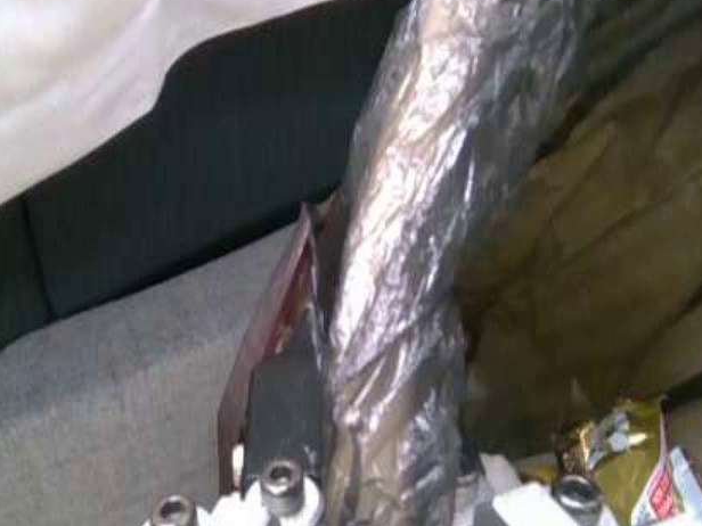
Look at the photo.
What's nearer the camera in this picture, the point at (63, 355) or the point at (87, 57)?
point at (87, 57)

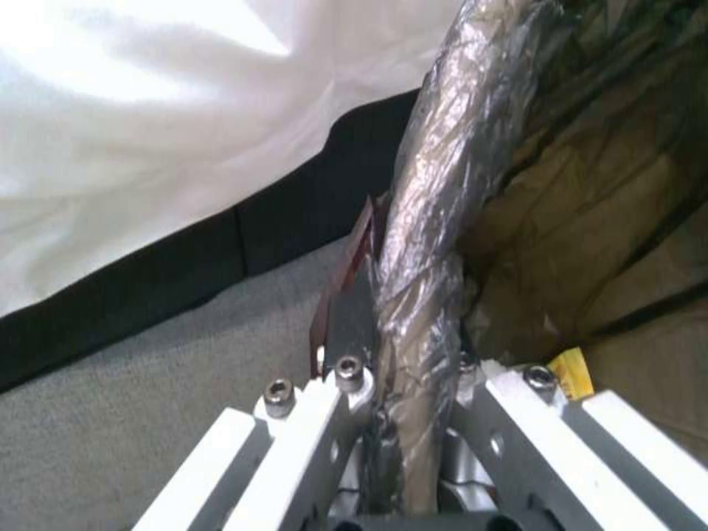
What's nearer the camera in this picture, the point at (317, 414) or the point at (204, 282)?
point at (317, 414)

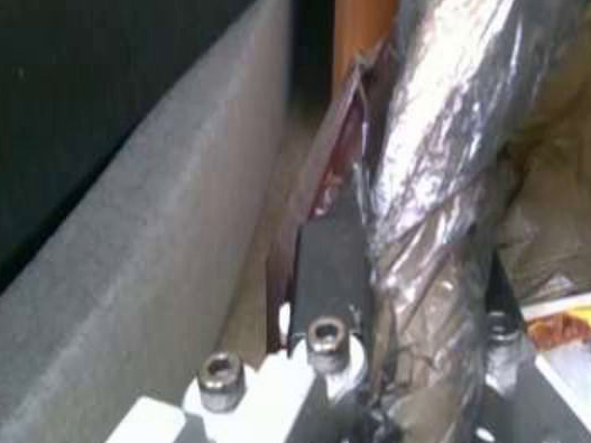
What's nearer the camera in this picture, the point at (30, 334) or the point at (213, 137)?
point at (30, 334)

